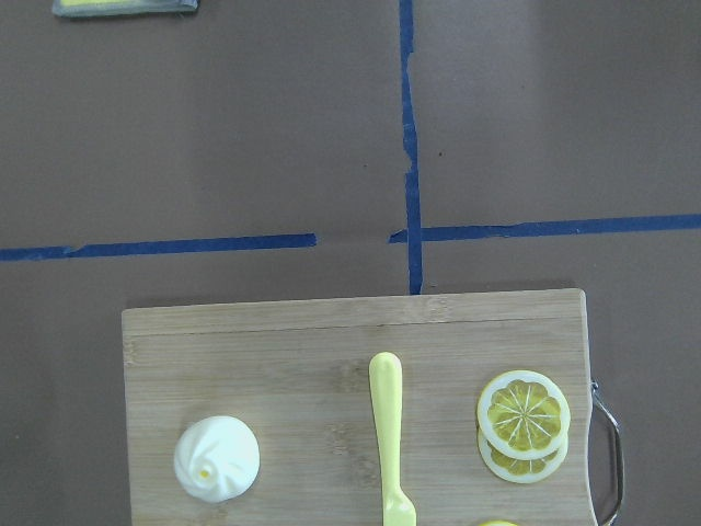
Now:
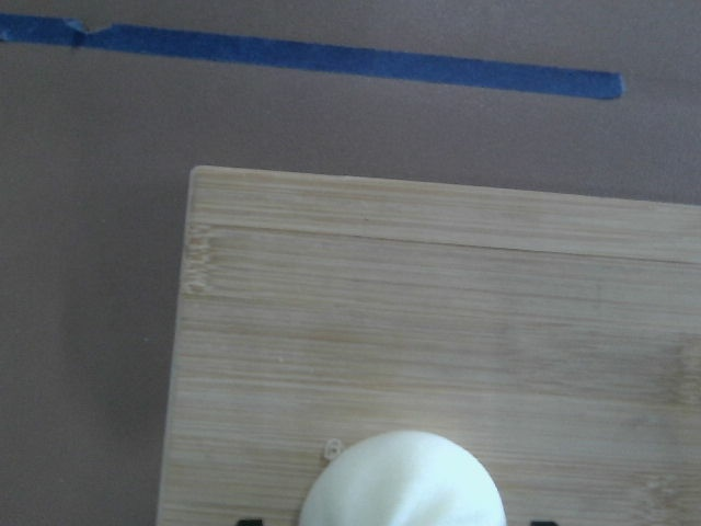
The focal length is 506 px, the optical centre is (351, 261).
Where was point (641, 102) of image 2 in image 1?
[326, 245]
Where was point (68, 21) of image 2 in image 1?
[65, 247]
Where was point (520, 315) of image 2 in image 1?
[266, 359]
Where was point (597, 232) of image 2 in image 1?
[296, 318]
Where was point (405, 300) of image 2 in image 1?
[216, 359]
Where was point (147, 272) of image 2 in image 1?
[114, 355]
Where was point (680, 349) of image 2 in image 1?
[339, 367]
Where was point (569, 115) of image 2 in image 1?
[291, 257]
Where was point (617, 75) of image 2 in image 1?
[313, 234]
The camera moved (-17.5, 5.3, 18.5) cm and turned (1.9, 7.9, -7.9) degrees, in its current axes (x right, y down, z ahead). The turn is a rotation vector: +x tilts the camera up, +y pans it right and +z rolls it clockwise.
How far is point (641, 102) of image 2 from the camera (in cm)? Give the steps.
Match in image 1: (326, 245)
Lens distortion: small
Corrected for the turn = (326, 245) rotated by (-1.9, -7.9, 7.9) degrees = (257, 253)
Parallax in x = 257 - 641 = -384 px
Pixels from centre = 257 - 351 = -94 px
Depth = (focal length * move right - pixels from centre * move ahead) / parallax = (506 * (-17.5) - (-94) * 18.5) / (-384) = (-8855 - (-1739)) / (-384) = -7116 / (-384) = 18.5 cm
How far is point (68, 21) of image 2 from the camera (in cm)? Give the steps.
Match in image 1: (65, 247)
Lens distortion: small
Corrected for the turn = (65, 247) rotated by (-1.9, -7.9, 7.9) degrees = (-31, 215)
Parallax in y = 215 - 21 = 194 px
Pixels from centre = 215 - 261 = -46 px
Depth = (focal length * move down - pixels from centre * move ahead) / parallax = (506 * 5.3 - (-46) * 18.5) / 194 = (2681.8 - (-851)) / 194 = 3532.8 / 194 = 18.2 cm
